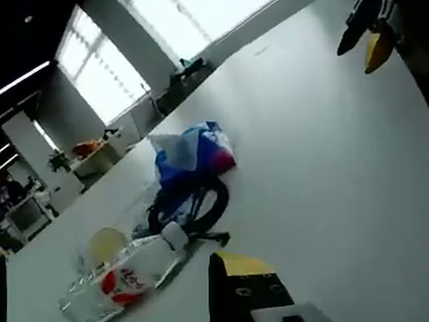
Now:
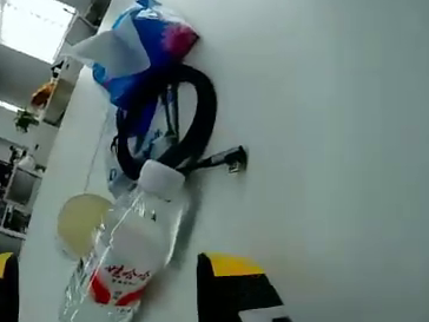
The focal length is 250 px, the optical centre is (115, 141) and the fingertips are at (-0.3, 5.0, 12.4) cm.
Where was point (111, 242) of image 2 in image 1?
[132, 255]
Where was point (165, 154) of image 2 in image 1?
[182, 225]
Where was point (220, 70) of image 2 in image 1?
[240, 191]
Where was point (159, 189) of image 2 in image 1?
[172, 239]
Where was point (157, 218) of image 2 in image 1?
[162, 256]
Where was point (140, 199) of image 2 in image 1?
[157, 241]
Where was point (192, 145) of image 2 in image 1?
[201, 226]
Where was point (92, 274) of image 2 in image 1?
[109, 270]
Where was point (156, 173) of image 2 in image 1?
[175, 229]
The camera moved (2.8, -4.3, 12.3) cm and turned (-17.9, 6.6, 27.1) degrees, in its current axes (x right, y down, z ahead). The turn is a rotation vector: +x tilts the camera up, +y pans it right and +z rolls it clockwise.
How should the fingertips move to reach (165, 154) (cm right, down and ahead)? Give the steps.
Match in image 1: (182, 225)
Lens distortion: too large to triangulate
Depth by eye ≈ 21.9 cm
Right of the camera = (x − centre x) × depth / focal length = (165 − 115) × 21.9 / 250 = 4.4 cm
Down from the camera = (y − centre y) × depth / focal length = (154 − 141) × 21.9 / 250 = 1.1 cm
Offset = (right, down, depth) − fingertips = (4.4, 1.1, 21.9) − (-0.3, 5.0, 12.4) = (4.7, -3.9, 9.5) cm
Would closing now pinch that exact spot? no
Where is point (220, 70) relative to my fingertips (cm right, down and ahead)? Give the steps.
Match in image 1: (240, 191)
Lens distortion: too large to triangulate
Depth by eye ≈ 21.3 cm
Right of the camera ≈ 9.9 cm
Down from the camera ≈ -6.7 cm
Offset = (right, down, depth) − fingertips = (9.9, -6.7, 21.3) − (-0.3, 5.0, 12.4) = (10.2, -11.7, 8.9) cm
Would closing now pinch that exact spot? no
